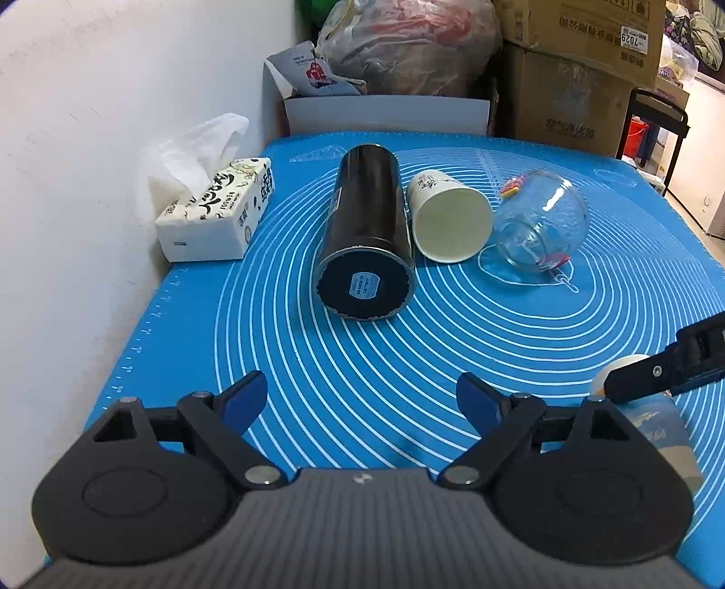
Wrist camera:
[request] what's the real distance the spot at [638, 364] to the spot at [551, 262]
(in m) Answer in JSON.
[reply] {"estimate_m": 0.145}
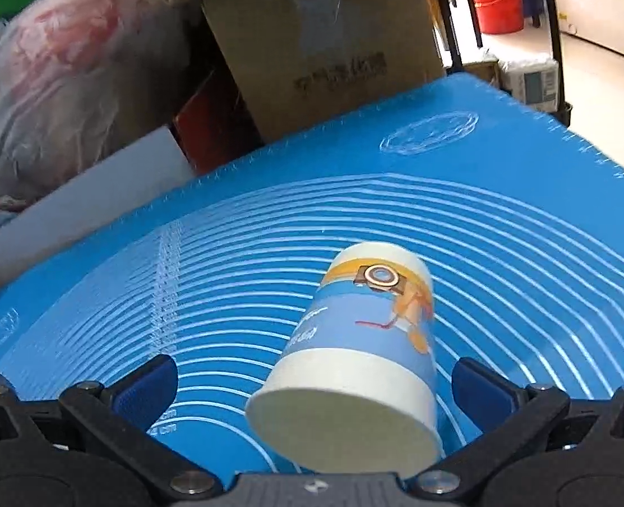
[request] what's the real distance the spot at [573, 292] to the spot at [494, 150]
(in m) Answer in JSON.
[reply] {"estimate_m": 0.144}
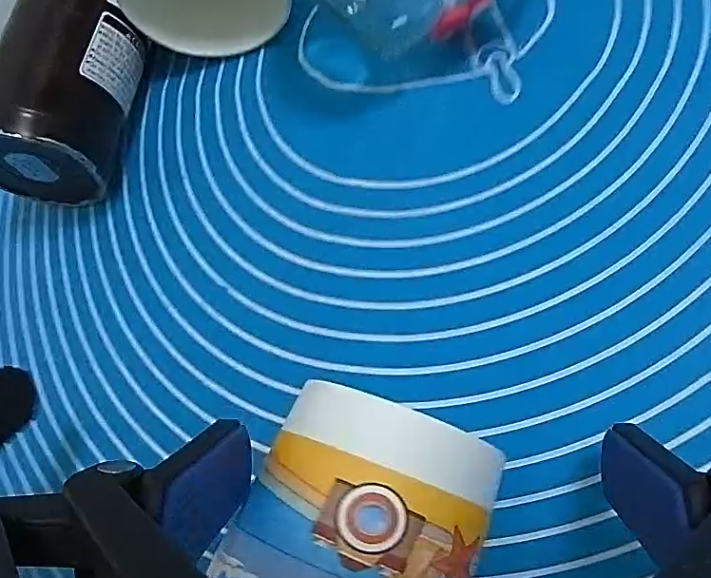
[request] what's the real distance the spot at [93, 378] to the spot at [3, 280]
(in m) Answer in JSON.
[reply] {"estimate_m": 0.087}
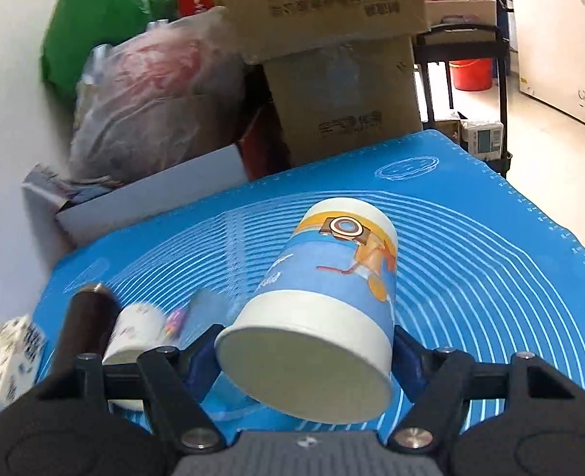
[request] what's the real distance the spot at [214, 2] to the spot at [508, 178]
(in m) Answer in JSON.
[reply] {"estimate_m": 1.147}
